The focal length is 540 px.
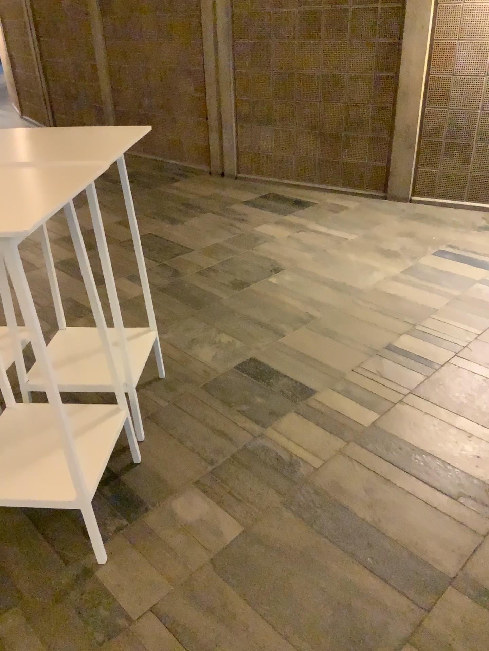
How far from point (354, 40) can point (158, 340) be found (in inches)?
128

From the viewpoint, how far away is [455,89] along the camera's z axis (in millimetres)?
4355

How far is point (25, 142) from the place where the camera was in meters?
1.98

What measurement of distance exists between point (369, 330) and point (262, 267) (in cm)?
107

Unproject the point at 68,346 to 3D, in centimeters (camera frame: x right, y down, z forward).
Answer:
(-76, 12, 237)

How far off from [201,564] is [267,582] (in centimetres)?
22

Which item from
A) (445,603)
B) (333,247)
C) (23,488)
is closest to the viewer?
(445,603)

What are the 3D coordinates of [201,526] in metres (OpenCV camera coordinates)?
(-0.15, 0.73, 1.90)

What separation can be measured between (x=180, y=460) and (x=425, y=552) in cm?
97

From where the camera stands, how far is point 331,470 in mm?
2111

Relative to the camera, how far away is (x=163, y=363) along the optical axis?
282 centimetres

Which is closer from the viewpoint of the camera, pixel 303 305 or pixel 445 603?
pixel 445 603

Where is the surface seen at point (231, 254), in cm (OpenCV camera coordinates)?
(-9, -48, 403)

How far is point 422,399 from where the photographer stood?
247 centimetres

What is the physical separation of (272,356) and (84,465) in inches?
51.1

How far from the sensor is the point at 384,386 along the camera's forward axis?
257cm

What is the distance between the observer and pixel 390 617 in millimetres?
1592

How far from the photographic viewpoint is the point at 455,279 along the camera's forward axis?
138 inches

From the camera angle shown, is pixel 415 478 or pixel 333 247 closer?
pixel 415 478

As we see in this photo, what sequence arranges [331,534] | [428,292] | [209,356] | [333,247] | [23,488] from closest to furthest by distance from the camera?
[23,488] → [331,534] → [209,356] → [428,292] → [333,247]

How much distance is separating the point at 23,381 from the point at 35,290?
90 cm

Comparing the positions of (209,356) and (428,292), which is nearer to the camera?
(209,356)

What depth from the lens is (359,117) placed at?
4812 millimetres
